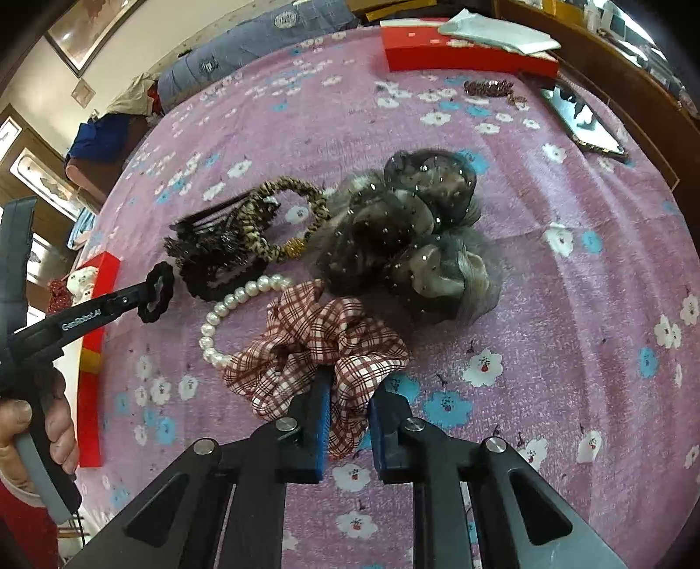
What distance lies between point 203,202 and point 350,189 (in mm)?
171

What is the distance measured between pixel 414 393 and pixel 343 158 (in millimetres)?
177

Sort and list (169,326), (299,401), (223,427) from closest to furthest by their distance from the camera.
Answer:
(299,401)
(223,427)
(169,326)

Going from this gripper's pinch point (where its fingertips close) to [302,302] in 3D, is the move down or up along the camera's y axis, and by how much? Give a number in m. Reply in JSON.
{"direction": "up", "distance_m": 0.036}

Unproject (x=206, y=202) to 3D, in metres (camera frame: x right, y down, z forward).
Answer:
(-0.137, -0.098, 0.227)

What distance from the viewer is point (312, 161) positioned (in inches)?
7.93

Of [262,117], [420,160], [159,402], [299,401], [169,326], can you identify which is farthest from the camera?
[262,117]

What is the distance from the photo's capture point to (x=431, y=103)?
0.195 m

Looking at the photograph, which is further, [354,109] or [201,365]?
[354,109]

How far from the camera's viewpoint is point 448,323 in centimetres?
13.0

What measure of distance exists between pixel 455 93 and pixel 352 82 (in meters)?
0.127

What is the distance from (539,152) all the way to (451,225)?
141 mm

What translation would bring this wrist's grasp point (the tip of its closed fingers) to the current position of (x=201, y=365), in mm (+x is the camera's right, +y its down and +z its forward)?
(-99, 7, 33)

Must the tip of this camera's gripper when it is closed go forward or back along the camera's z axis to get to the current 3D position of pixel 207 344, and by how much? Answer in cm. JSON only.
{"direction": "forward", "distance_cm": 3.2}

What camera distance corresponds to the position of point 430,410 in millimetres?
118

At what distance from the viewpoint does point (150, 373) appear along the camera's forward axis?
0.175 meters

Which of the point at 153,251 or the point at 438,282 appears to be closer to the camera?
the point at 438,282

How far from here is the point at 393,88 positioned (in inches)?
8.65

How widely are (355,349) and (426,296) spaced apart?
3.6 centimetres

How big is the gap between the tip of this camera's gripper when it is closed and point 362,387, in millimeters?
32

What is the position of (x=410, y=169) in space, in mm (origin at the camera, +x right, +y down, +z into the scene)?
(31, -64, 116)

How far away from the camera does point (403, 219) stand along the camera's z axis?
101mm

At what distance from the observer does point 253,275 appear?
0.553ft

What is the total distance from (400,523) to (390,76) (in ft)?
1.324

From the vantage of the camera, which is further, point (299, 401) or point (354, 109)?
point (354, 109)

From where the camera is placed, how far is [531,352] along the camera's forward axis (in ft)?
0.367

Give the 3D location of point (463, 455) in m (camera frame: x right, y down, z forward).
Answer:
(0.034, 0.044, 0.063)
